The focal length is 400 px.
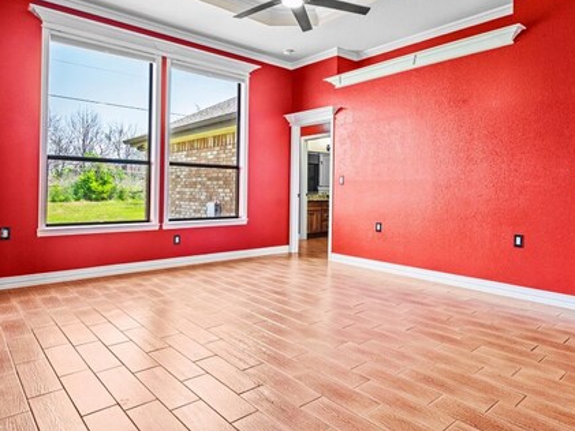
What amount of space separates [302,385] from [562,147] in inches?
122

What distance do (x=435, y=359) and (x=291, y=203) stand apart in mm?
4288

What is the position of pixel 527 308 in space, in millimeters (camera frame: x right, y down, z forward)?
(2178, 842, 3492)

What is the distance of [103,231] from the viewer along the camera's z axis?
15.9ft

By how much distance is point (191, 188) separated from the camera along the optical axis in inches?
220

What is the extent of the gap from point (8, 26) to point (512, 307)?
220 inches

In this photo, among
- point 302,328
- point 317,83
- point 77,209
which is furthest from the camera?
point 317,83

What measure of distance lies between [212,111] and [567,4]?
4.39 m

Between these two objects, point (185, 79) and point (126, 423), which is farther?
point (185, 79)

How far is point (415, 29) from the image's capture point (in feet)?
15.3

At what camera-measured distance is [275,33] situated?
16.7 ft

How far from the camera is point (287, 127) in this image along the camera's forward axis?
645 centimetres

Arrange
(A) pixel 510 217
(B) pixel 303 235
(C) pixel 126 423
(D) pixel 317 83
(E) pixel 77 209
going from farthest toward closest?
(B) pixel 303 235 > (D) pixel 317 83 > (E) pixel 77 209 > (A) pixel 510 217 > (C) pixel 126 423

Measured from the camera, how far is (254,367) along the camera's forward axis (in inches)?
97.7

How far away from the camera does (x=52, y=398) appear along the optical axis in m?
2.18

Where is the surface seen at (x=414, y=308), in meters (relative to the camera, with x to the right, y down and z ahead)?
(1.15, 0.83, 3.57)

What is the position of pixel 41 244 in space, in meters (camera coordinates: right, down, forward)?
(-2.54, 0.29, 4.48)

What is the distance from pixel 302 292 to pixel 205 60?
133 inches

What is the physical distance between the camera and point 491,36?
3.77 metres

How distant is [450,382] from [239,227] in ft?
13.8

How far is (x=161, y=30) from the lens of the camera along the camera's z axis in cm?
503

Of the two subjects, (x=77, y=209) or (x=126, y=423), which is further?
(x=77, y=209)

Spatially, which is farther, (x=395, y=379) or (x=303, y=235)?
(x=303, y=235)
